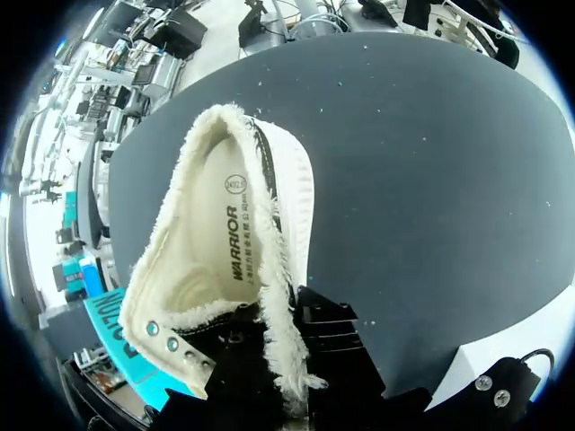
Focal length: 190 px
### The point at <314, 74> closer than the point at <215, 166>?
Nope

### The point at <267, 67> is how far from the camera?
Roughly 16 cm.

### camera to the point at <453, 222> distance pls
It's roughly 12 cm from the lens.

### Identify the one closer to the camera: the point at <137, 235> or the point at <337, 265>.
Pretty sure it's the point at <337, 265>.

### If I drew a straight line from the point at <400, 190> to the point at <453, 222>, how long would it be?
I get 6 cm.

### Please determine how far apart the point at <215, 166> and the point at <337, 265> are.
It's about 13 cm.

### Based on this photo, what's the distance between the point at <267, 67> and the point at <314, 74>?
~6 cm

